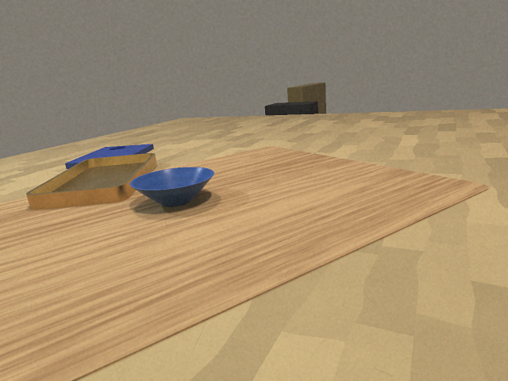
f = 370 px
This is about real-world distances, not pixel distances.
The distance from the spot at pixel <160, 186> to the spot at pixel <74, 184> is 17.5 cm.
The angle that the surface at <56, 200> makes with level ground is 90 deg.
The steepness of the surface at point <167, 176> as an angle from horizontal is 45 deg.
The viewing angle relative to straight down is 73 deg.
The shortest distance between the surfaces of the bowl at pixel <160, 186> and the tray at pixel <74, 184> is 2.8 cm.
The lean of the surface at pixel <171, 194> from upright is 45 deg.
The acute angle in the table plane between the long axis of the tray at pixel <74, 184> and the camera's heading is 2 deg.
